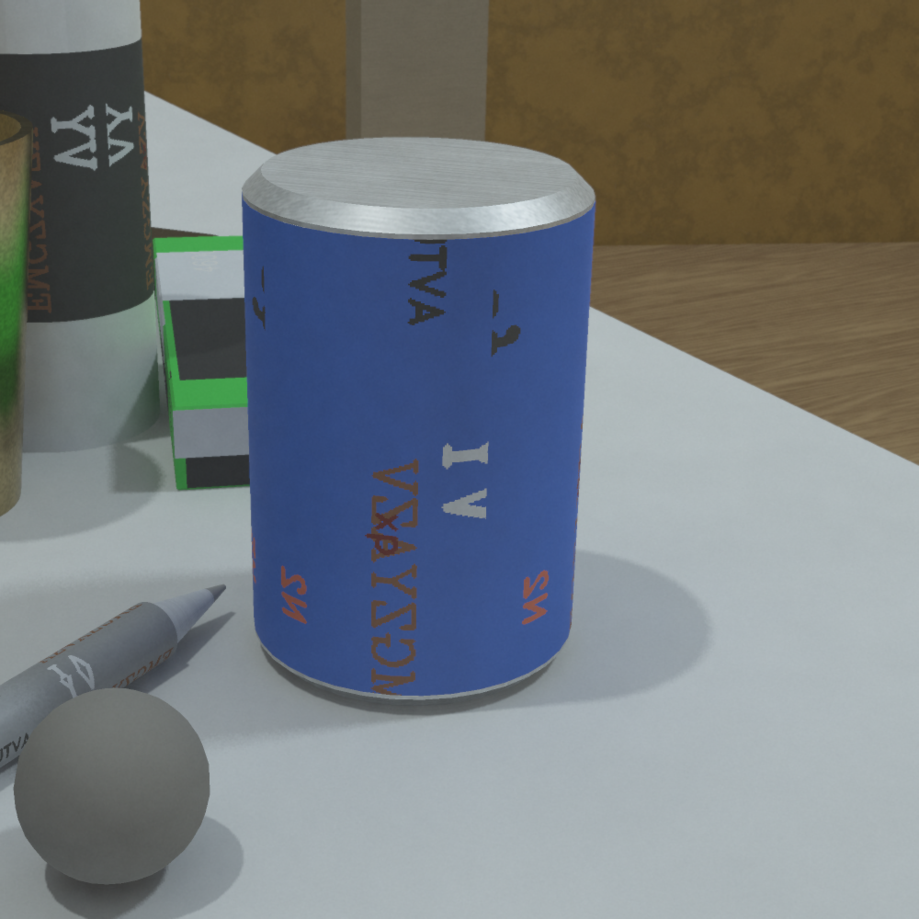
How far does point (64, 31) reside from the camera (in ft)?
1.434

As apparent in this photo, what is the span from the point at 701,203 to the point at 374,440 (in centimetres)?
353.1

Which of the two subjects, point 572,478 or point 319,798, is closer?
point 319,798

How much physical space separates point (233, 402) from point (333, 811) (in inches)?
6.38

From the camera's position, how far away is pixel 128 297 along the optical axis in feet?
1.564

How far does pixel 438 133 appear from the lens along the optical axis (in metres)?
2.854

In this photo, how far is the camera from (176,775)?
0.932 ft

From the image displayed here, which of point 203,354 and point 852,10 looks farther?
point 852,10

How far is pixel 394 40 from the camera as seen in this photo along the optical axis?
108.25 inches

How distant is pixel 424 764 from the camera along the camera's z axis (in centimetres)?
33.4

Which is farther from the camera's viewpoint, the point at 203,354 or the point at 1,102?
the point at 203,354

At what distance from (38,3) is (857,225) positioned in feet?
11.751

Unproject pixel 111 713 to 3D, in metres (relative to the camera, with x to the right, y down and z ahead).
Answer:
(-0.061, 0.044, 0.285)

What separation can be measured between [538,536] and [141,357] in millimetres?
186

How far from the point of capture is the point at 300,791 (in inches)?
12.76

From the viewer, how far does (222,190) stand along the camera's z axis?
78.2 centimetres

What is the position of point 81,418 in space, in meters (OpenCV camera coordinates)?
(-0.111, -0.012, 0.479)

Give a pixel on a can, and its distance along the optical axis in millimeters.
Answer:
(415, 412), 324 millimeters
